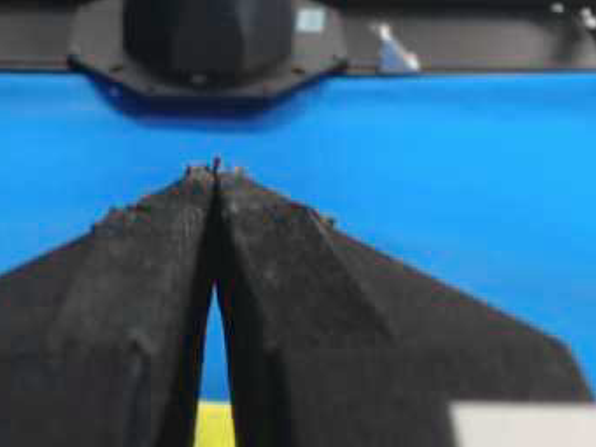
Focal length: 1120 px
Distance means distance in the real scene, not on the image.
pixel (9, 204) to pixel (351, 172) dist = 22.0 cm
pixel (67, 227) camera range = 66.6 cm
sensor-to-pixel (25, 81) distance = 80.9 cm
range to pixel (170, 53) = 79.6 cm
